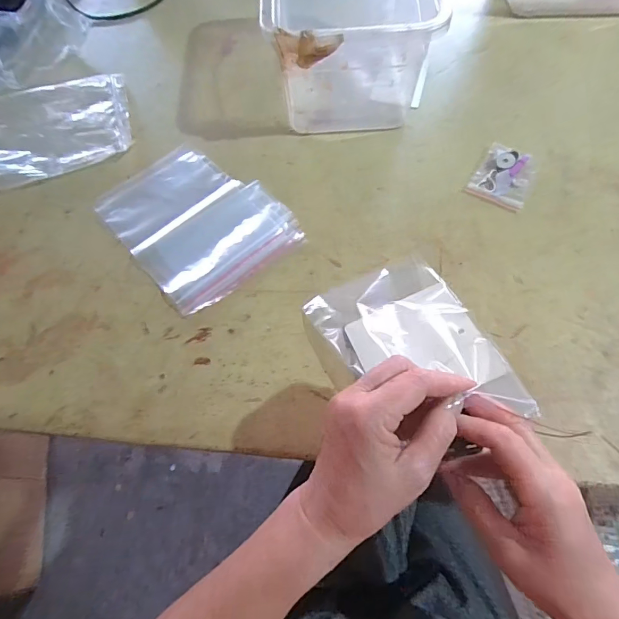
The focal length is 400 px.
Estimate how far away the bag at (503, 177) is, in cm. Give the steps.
Endpoints: (473, 172), (527, 193)
Physical size ≈ 6.2 cm
Size in the image = sqrt((527 - 473)^2 + (193 - 172)^2) = 58 px
Distance from the camera = focal length * physical size / size in the image = 400 * 6.2 / 58 = 42.8 cm
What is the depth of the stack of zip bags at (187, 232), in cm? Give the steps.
Endpoints: (140, 268), (258, 181)
Physical size ≈ 15.6 cm
Size in the image = sqrt((258 - 140)^2 + (268 - 181)^2) = 147 px
Distance from the camera = focal length * physical size / size in the image = 400 * 15.6 / 147 = 42.4 cm
